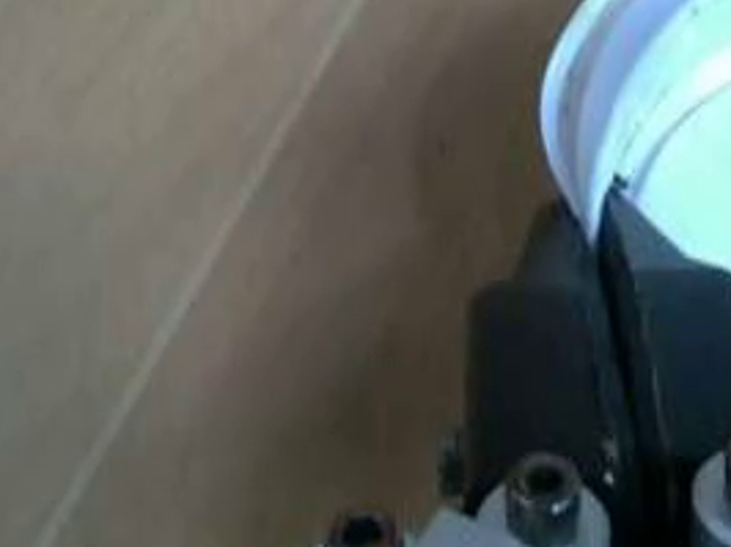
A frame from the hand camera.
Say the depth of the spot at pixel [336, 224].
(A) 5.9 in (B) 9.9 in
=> A
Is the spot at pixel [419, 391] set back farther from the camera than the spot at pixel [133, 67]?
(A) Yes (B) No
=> B
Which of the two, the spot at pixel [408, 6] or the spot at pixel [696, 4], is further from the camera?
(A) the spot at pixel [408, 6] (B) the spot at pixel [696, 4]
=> A
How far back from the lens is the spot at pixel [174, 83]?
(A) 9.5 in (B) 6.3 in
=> B
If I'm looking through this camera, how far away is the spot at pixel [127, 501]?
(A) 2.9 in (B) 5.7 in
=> B
